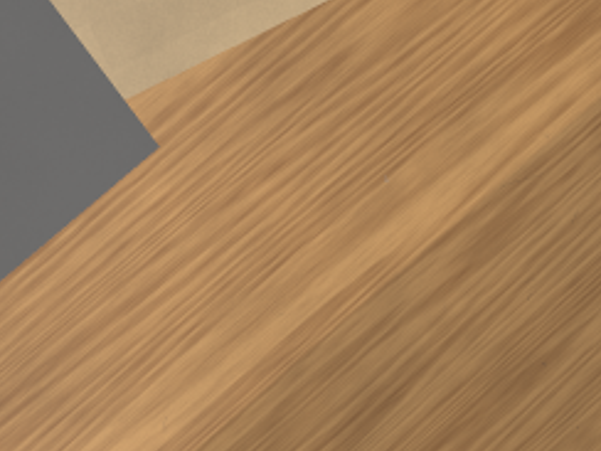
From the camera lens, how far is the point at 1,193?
13.2 cm

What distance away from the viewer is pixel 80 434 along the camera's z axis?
0.244 meters

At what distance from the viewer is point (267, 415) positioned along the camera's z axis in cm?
27.8

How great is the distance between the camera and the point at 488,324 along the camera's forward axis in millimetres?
313

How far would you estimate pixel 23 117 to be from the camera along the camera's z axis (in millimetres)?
129

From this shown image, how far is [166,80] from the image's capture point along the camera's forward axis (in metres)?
0.217

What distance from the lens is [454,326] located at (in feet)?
1.002

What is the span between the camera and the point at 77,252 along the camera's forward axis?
0.728 feet
